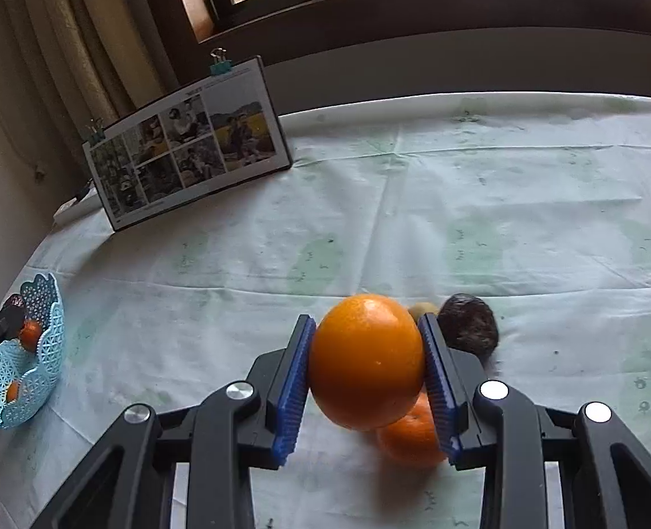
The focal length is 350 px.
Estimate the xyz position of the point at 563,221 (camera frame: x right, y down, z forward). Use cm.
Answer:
(18.7, -3.1, 23.1)

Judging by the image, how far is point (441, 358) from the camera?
3.47 inches

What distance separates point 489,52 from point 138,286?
70.8cm

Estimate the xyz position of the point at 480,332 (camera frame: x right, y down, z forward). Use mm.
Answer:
(83, 38, 176)

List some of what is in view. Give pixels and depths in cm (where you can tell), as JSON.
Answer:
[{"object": "dark wrinkled fruit", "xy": [469, 329], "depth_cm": 17.5}, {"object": "yellowish fruit", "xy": [423, 310]}]

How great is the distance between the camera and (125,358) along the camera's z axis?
10.98 inches

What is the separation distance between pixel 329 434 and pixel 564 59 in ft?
2.444

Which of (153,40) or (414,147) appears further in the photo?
(153,40)

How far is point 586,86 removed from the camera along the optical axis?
500 mm

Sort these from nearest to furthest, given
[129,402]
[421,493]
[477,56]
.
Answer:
[421,493] < [129,402] < [477,56]

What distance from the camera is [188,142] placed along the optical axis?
1.336 feet

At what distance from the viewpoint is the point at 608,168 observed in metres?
0.248

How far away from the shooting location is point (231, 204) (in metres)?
0.399

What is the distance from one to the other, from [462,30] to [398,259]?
1.858ft

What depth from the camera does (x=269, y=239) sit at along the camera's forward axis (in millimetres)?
329

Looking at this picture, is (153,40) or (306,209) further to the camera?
(153,40)

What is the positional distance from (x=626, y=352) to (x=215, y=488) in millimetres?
219

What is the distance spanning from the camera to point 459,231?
262 millimetres
